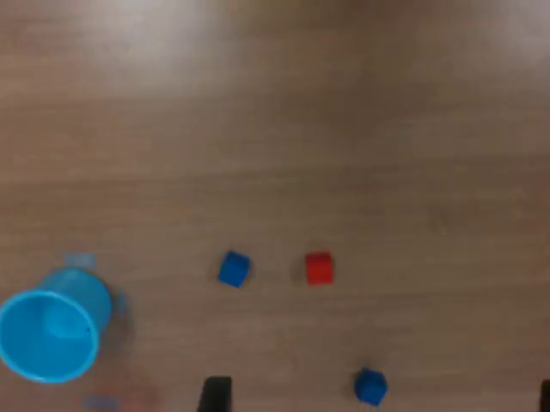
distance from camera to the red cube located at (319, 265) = 0.529 meters
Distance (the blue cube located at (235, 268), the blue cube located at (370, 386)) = 0.197 meters
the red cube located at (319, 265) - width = 0.027 meters
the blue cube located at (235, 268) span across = 0.027 meters
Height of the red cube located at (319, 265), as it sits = 0.027 meters
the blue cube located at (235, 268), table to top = 0.030 meters
